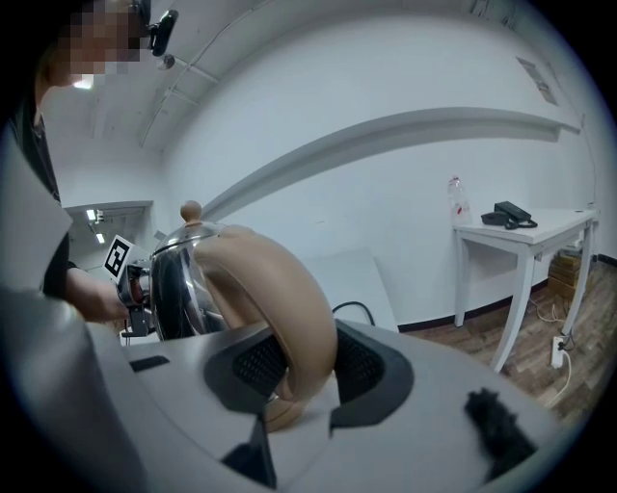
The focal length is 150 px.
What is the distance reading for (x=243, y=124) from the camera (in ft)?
3.04

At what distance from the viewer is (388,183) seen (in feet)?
2.61

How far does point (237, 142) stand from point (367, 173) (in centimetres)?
104.0

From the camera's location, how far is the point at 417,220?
2.536 feet

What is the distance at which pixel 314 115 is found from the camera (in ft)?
2.41

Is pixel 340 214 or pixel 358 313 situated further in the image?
pixel 340 214

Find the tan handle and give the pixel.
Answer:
[281, 304]

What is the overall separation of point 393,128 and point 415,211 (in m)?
0.55

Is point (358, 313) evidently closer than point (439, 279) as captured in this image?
Yes

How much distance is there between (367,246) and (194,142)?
2093 mm

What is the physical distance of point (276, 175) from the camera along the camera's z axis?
104.2 cm

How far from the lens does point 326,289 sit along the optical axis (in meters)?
0.43

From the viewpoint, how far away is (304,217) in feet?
3.38

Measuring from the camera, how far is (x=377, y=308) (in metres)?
0.26

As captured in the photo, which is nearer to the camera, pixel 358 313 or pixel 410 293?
pixel 358 313

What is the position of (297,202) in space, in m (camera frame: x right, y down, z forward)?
(-0.091, -0.308, 1.025)

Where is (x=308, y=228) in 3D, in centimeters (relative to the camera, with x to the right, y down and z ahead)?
(-1.4, -11.8, 103.6)

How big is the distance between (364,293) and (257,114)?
136.8cm
